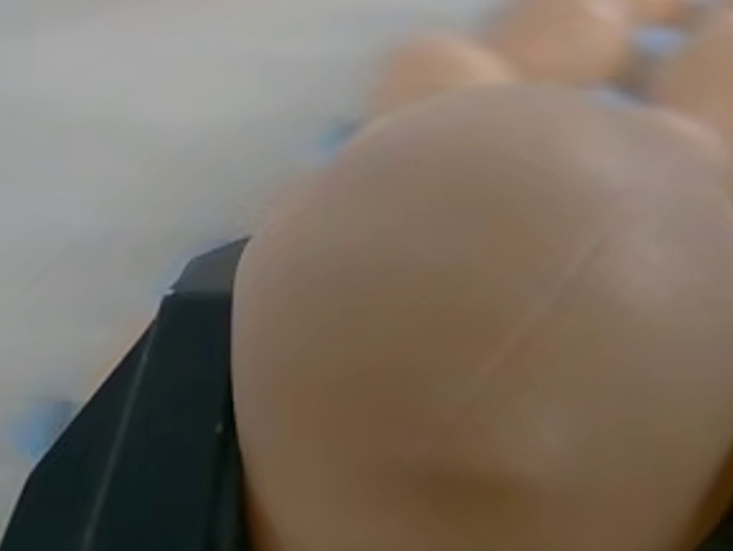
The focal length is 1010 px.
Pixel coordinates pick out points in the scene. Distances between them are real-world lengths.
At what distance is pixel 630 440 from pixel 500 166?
19 mm

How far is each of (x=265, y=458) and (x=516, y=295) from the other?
0.020 m

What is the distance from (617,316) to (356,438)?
1.8cm

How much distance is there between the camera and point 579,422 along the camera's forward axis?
2.47 inches

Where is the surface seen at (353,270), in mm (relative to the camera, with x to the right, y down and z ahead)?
(-1, 0, 65)

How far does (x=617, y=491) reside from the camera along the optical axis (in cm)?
6.4

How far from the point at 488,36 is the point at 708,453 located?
19.4 centimetres

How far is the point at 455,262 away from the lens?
6.3 centimetres

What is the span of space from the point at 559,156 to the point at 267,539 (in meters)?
0.032

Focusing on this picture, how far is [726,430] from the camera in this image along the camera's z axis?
6.7 cm

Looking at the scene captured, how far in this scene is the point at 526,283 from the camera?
63 mm

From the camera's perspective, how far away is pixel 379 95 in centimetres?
22.8

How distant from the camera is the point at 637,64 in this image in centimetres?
24.9

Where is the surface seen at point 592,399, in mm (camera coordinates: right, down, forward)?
(14, 8, 63)

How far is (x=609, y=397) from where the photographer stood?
2.48 inches

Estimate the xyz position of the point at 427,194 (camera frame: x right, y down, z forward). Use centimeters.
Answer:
(0.4, -0.5, 6.5)

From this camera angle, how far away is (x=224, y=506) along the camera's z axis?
6.3 cm
